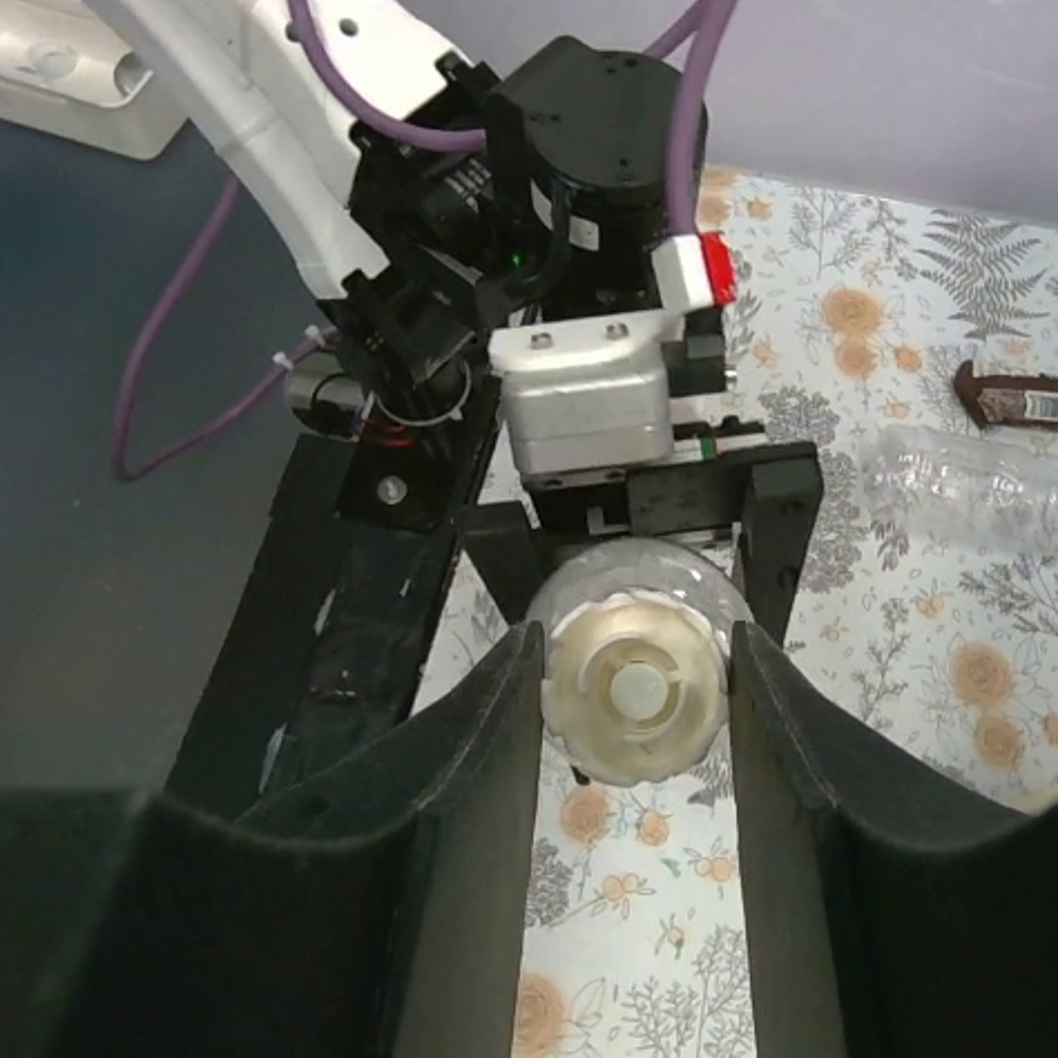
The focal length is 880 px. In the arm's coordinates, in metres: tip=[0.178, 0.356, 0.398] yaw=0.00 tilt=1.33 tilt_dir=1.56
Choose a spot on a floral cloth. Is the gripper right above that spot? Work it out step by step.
Floral cloth: pixel (972, 655)
Spot straight below the gripper: (639, 644)
Error right in the image ≈ 0.216 m
Error up in the image ≈ 0.124 m
Image right, in the arm's axes = (cos(yaw), sin(yaw)) = (cos(0.00), sin(0.00)) = (1.000, 0.000)
Image up, in the arm's axes = (-sin(yaw), cos(yaw)) = (0.000, 1.000)
Move = error right × image right + error up × image up = 0.216 × (1.000, 0.000) + 0.124 × (0.000, 1.000) = (0.216, 0.124) m
Target = tip + move = (0.178, 0.356) + (0.216, 0.124) = (0.394, 0.480) m
Length of the move = √(0.216² + 0.124²) = 0.249 m
Lined up (within 0.02 m)? 0.249 ≥ 0.02, so no
